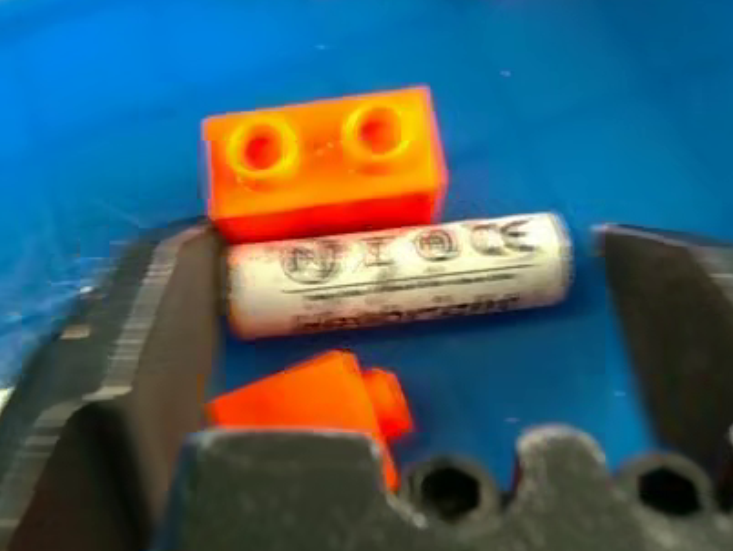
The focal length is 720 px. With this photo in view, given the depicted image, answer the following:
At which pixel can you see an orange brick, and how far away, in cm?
(321, 163), 9.9 cm

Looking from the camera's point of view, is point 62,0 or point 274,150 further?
point 62,0

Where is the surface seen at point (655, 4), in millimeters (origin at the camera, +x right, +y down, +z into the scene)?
(51, -48, 124)

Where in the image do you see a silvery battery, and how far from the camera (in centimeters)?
[398,274], 10.2 centimeters

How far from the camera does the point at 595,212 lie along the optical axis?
11.3cm

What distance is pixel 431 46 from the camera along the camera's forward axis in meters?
0.122

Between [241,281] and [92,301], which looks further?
[241,281]

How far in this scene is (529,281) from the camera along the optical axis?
102 mm

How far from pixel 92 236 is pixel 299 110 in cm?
4.1

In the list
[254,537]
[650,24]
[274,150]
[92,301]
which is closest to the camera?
[254,537]

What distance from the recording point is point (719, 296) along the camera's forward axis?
7.5 centimetres

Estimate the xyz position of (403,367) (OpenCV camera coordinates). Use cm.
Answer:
(0.6, 1.4, 10.9)

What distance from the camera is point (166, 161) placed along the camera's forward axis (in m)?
0.118

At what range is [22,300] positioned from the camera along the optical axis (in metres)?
0.112

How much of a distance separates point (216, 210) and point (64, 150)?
0.038 m

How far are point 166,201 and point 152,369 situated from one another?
0.051 meters

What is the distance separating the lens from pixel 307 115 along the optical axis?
0.329 ft

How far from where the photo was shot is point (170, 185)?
0.117m

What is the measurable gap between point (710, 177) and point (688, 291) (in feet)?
0.130
